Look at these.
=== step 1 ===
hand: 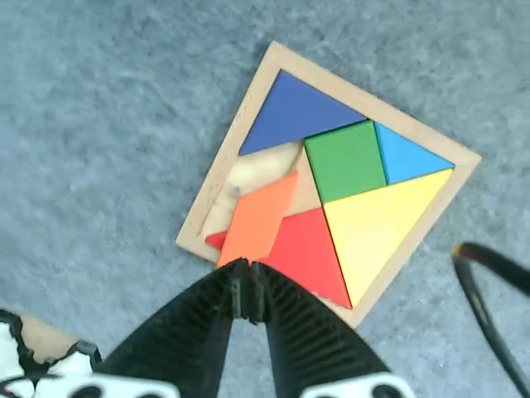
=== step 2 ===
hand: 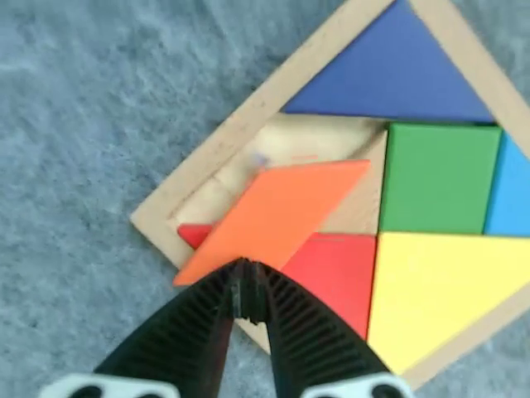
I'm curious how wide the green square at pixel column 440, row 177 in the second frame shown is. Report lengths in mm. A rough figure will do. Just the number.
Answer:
35
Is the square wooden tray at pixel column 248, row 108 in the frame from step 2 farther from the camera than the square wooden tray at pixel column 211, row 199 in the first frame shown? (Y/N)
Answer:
N
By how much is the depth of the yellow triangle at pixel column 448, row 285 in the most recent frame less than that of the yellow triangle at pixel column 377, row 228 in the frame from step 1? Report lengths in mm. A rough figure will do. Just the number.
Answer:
73
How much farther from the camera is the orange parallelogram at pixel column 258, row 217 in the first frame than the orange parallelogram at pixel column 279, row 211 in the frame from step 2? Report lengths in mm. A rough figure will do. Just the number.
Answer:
81
